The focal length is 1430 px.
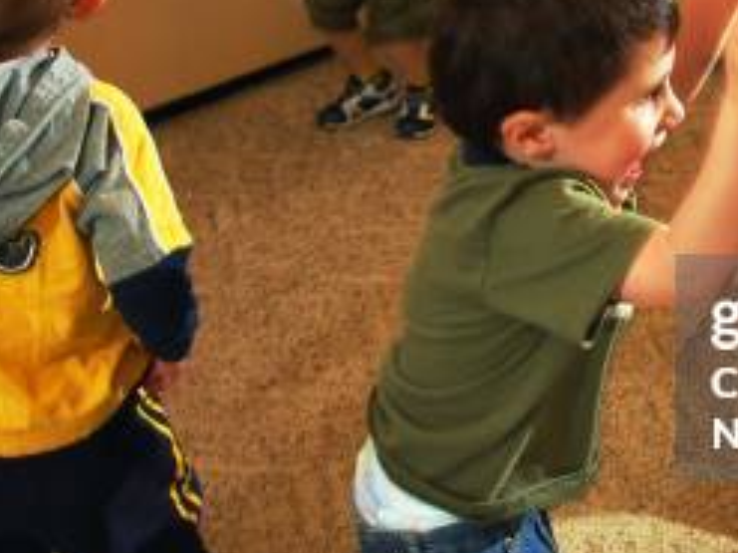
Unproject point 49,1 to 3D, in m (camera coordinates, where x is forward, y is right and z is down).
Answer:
(1.13, -0.25, -0.21)

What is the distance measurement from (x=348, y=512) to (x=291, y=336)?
404 millimetres

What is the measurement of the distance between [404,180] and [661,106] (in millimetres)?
1558

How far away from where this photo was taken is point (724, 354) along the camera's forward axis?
6.80ft

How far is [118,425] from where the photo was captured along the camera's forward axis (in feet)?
4.39

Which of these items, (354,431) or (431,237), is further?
(354,431)

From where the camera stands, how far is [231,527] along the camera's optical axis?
1.83 meters

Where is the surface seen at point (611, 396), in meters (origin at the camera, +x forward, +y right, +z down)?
(2.00, 0.34, 0.17)

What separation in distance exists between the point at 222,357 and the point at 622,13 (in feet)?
4.15

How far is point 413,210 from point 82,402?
4.21 feet

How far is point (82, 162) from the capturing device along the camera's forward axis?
46.0 inches

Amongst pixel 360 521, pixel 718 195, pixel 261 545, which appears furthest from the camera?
pixel 261 545

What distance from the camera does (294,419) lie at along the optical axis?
2.01m

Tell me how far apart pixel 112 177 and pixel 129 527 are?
13.8 inches

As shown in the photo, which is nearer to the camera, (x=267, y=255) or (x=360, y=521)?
(x=360, y=521)

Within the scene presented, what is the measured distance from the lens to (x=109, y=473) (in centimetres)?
133

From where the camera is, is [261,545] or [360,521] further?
[261,545]

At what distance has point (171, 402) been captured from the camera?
2.06 metres

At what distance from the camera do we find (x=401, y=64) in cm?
281

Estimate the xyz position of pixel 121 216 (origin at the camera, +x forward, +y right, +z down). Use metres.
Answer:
(1.17, -0.20, -0.05)

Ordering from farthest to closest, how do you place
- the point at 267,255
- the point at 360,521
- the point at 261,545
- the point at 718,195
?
the point at 267,255 > the point at 261,545 > the point at 360,521 > the point at 718,195

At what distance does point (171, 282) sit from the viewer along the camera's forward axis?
1.20 metres

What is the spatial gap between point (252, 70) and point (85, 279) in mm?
1787
